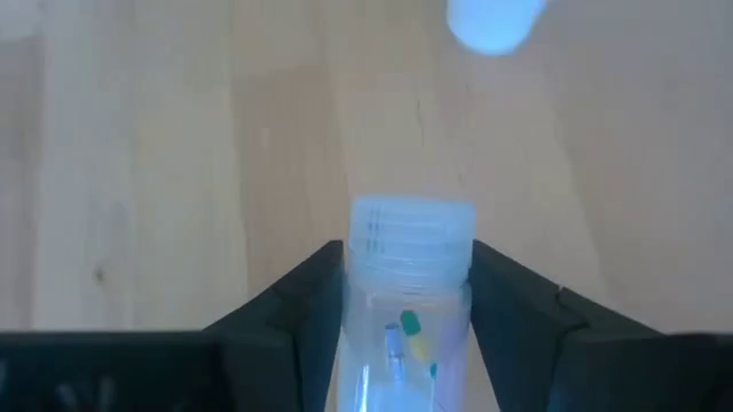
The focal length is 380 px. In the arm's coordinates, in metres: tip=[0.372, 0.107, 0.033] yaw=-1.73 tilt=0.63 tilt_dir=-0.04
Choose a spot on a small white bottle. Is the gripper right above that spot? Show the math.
Small white bottle: at (403, 355)
Where the gripper would land: (402, 270)
Gap right in the image ≈ 0.000 m
Gap up in the image ≈ -0.021 m
Image right, in the arm's axes = (cos(yaw), sin(yaw)) = (cos(-1.73), sin(-1.73)) = (-0.159, -0.987)
Image up, in the arm's axes = (-sin(yaw), cos(yaw)) = (0.987, -0.159)
Move = gap right · image right + gap up · image up = 0.000 · (-0.159, -0.987) + (-0.021) · (0.987, -0.159) = (-0.021, 0.003) m
Goal = tip + move = (0.372, 0.107) + (-0.021, 0.003) = (0.351, 0.110) m
Distance to move = √((-0.021)² + 0.003²) = 0.021 m
Lined up (within 0.02 m)? 0.021 ≥ 0.02, so no
